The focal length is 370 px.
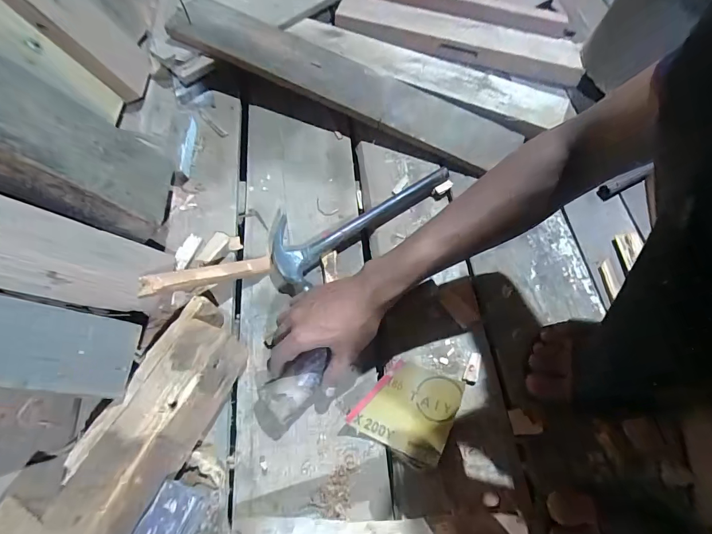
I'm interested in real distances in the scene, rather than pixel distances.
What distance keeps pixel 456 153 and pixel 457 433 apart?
1.443 feet

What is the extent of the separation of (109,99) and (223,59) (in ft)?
0.665

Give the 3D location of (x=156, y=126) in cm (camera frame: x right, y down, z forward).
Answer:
(-36.2, -25.4, 67.8)

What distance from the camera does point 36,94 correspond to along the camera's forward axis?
45.1 cm

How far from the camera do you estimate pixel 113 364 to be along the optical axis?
1.299 ft

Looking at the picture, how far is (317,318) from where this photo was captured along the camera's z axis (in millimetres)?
407

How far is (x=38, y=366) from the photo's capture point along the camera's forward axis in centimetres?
35.4

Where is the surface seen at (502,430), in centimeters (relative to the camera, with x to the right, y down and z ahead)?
(17.9, 19.9, 45.7)

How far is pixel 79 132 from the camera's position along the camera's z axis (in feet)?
1.519

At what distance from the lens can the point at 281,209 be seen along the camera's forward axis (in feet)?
1.916

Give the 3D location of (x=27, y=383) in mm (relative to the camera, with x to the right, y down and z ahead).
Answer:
(-302, 107, 345)

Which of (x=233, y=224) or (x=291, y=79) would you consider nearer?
(x=233, y=224)

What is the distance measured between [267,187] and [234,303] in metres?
0.200

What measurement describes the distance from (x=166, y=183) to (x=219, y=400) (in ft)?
1.067

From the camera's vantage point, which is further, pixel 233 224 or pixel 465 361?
pixel 233 224

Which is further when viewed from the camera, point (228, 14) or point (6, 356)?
point (228, 14)

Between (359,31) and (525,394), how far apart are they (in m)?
0.694

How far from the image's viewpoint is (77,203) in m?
0.441

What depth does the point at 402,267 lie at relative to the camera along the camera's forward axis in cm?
38.8

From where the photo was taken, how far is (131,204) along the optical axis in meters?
0.469

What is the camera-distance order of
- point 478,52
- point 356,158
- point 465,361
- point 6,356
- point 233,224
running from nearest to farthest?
point 6,356 → point 465,361 → point 233,224 → point 356,158 → point 478,52

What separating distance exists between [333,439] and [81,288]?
0.327 meters

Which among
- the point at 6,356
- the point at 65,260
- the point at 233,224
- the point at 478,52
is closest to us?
the point at 6,356
